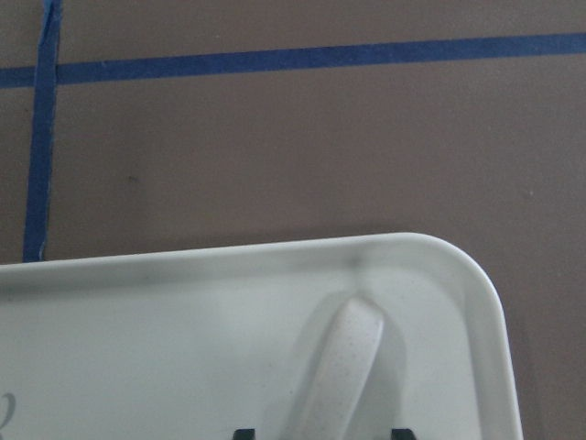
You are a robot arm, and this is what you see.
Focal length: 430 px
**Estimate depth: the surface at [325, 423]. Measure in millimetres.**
approx. 157 millimetres

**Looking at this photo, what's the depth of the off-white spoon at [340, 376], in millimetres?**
approx. 160 millimetres

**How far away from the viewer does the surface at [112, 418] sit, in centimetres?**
approx. 16.1 centimetres

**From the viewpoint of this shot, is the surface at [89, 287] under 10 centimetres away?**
nope

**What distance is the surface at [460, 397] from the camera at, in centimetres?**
approx. 15.8 centimetres

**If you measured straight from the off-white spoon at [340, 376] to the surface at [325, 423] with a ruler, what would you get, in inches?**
approx. 0.7 inches

